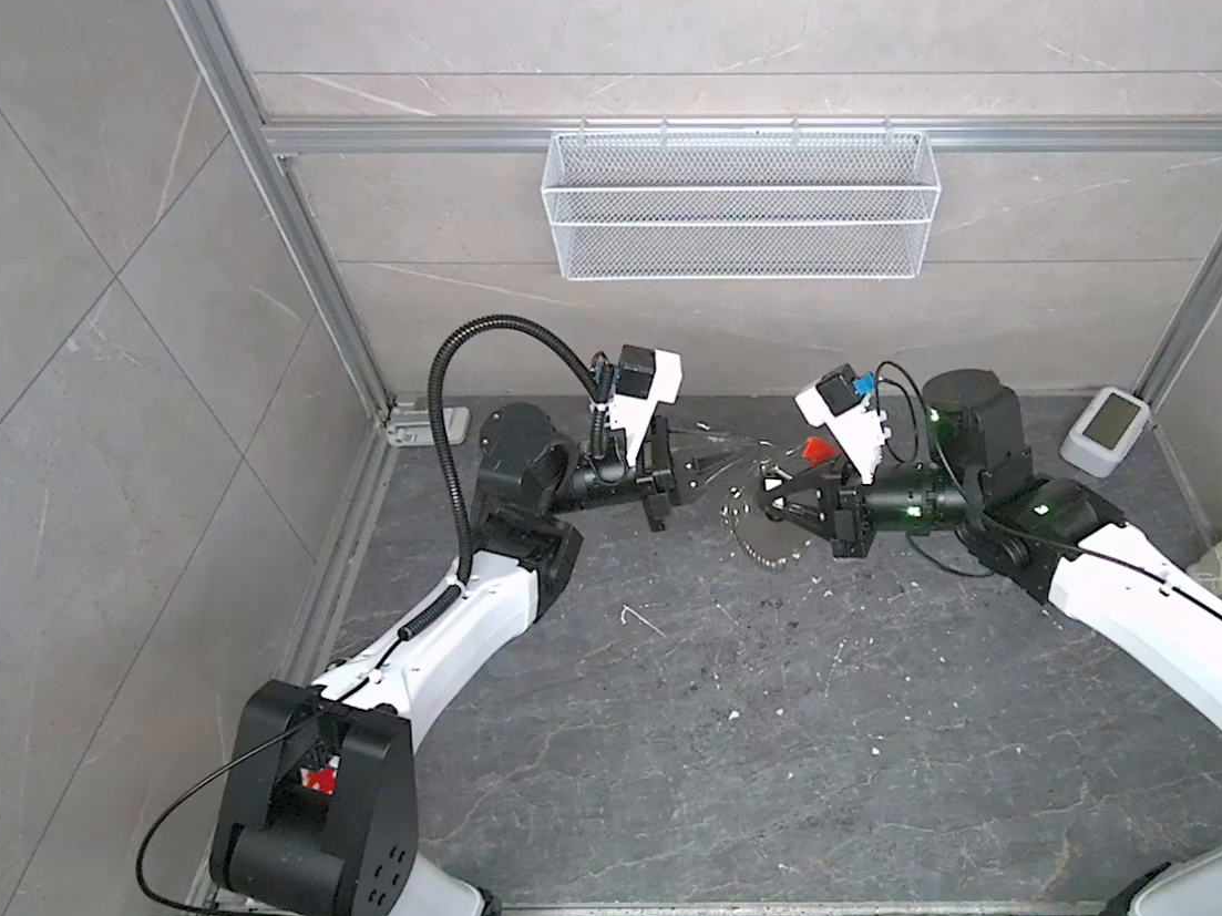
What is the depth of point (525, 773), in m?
0.874
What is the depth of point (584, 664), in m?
0.956
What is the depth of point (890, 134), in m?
0.923
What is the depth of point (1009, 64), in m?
0.893
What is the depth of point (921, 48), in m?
0.877
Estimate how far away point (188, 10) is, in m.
0.820
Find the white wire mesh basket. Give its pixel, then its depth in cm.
(612, 214), 96.3 cm
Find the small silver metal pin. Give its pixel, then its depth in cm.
(626, 608), 100.2 cm
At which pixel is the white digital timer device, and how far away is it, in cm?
(1098, 443), 112.4 cm
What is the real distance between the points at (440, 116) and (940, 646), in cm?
85.6
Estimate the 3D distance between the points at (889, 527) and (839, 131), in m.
0.499
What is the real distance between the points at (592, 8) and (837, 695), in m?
0.795
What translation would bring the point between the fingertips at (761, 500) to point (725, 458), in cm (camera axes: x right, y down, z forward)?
-3.3, -3.7, -2.5
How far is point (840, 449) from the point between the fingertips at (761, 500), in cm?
10.4
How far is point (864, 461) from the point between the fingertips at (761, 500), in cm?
11.1
